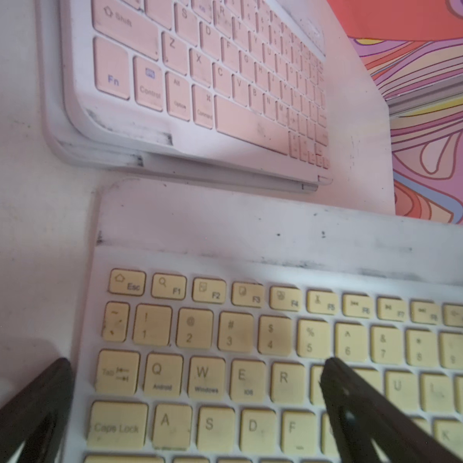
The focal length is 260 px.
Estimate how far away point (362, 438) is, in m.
0.080
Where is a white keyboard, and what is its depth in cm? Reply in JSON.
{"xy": [198, 79], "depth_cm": 13.3}
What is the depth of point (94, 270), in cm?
10.2
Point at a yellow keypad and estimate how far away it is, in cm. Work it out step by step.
Pixel: (208, 290)
Opposite edges: (192, 289), (226, 292)
Size in pixels = sqrt((226 - 192)^2 + (292 - 289)^2) = 34 px
Physical size: about 1.5 cm
Depth = focal length * physical size / size in pixels = 260 * 1.5 / 34 = 11.5 cm
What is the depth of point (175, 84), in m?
0.121
